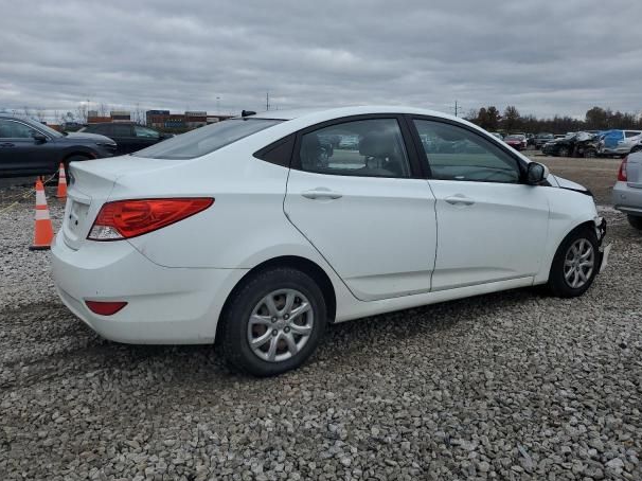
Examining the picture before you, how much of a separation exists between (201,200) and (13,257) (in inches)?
165

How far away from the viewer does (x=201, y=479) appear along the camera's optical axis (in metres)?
2.38

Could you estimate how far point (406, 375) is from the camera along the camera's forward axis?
3.32 m

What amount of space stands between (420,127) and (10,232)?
613cm

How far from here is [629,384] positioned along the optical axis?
10.5 ft

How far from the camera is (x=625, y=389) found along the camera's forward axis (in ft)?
10.3

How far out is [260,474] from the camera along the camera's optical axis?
7.92ft

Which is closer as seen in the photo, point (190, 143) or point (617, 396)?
point (617, 396)

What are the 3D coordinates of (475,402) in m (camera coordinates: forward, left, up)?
(3.01, -0.83, -0.87)

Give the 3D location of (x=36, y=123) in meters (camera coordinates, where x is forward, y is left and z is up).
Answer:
(11.78, 6.04, 2.49)

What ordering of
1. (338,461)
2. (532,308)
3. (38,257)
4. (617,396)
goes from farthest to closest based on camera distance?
1. (38,257)
2. (532,308)
3. (617,396)
4. (338,461)

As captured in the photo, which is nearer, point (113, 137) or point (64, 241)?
point (64, 241)

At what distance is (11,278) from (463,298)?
413 cm

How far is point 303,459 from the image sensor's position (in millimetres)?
2521

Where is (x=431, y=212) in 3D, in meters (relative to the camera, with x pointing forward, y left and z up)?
(3.66, -0.73, 0.18)

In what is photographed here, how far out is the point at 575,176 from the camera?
17.7m

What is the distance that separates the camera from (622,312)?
14.5 ft

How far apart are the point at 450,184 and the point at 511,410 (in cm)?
155

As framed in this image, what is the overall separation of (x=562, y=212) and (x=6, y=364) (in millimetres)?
4114

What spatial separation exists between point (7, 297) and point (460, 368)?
371 cm

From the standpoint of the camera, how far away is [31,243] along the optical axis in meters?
6.81

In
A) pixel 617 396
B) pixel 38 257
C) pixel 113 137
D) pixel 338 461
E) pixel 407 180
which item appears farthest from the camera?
pixel 113 137

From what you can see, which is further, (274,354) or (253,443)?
(274,354)
